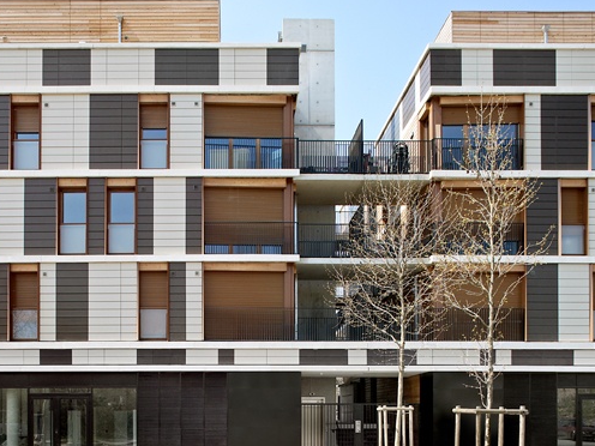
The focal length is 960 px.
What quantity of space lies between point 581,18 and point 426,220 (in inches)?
391

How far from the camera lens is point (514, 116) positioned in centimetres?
3066

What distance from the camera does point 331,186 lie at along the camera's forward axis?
32.0 metres

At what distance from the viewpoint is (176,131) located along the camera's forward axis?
30.0 metres

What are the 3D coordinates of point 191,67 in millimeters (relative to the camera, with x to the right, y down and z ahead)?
(-3312, -4845, 30070)

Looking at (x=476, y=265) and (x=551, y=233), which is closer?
(x=476, y=265)

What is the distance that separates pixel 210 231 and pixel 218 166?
2.12 meters

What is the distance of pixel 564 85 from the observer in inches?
1195

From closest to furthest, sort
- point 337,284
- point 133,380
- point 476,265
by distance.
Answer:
1. point 476,265
2. point 133,380
3. point 337,284

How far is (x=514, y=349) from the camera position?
2927cm

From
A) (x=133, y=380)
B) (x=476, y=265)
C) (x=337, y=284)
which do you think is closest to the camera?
(x=476, y=265)

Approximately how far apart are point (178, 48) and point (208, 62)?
1.04 m

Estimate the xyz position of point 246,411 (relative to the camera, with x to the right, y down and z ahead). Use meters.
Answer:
(-1.53, 5.67, 28.81)

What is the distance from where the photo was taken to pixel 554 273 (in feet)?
97.6

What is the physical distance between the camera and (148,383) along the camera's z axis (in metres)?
28.9

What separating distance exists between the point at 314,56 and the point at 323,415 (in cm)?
1555

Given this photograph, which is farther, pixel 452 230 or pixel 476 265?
pixel 452 230

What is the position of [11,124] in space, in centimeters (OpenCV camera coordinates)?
(-896, -310, 2993)

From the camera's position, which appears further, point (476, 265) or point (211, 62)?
point (211, 62)

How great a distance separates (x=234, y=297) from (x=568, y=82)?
12.3 m

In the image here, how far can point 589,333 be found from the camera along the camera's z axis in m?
29.6

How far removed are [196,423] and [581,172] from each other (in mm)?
14077

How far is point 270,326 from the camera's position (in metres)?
29.6
